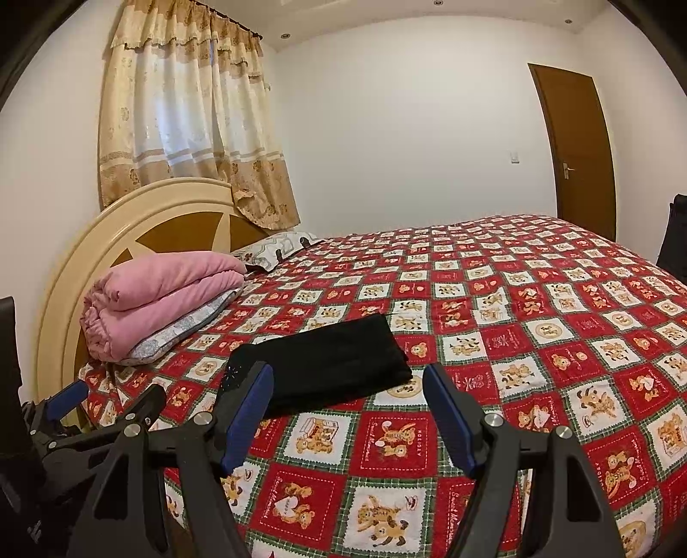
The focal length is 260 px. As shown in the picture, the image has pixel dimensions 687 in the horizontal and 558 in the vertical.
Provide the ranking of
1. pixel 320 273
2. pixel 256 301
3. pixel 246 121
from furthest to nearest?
pixel 246 121 > pixel 320 273 > pixel 256 301

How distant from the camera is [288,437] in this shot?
0.977 feet

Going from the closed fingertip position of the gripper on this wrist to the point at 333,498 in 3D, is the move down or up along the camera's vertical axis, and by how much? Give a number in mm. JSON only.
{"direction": "down", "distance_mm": 174}

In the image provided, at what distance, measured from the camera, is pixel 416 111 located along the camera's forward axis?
180.8 cm

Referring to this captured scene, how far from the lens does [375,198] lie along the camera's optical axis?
2115 millimetres

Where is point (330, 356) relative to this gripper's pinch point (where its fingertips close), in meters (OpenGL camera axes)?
(-0.026, -0.057, -0.270)

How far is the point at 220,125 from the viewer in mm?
1198

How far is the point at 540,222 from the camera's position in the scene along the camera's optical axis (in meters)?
1.06

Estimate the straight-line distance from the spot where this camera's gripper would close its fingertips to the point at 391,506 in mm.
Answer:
185

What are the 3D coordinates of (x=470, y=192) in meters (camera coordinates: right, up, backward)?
(1.072, 0.891, -1.977)

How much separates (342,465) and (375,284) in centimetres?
52.1

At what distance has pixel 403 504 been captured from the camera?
0.19 metres

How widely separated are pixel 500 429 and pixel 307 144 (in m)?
2.41

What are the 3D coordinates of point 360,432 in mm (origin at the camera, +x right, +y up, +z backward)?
(17, -165, -289)

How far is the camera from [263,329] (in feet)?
1.94

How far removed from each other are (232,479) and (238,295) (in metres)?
0.71

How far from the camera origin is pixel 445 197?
6.644 feet

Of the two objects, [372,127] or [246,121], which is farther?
[372,127]

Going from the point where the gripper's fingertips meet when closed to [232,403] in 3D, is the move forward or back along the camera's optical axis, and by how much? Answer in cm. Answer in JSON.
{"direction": "back", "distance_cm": 4.2}

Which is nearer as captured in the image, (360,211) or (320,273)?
(320,273)

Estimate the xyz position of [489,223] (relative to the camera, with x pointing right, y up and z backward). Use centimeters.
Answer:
(80.1, 40.3, -128.6)

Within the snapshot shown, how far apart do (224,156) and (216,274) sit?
0.94 metres

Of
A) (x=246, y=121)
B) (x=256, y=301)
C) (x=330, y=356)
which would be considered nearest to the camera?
(x=330, y=356)

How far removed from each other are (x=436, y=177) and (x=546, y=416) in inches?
85.12

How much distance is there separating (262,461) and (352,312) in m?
0.40

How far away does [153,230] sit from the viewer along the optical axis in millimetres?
868

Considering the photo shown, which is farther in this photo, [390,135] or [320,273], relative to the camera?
[390,135]
